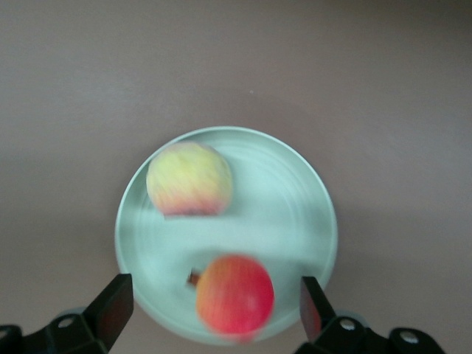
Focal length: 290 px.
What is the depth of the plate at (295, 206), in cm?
31.1
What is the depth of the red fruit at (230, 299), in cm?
26.5
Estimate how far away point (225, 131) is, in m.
0.296
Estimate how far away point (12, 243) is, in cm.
32.5
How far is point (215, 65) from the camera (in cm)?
31.2
